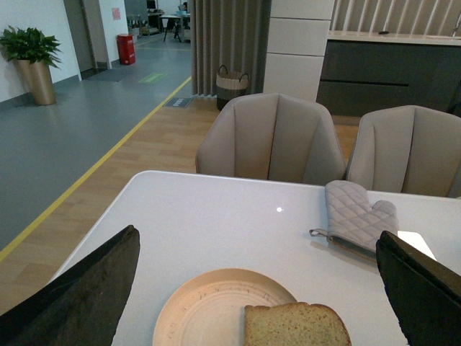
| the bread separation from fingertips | 36.0 cm |
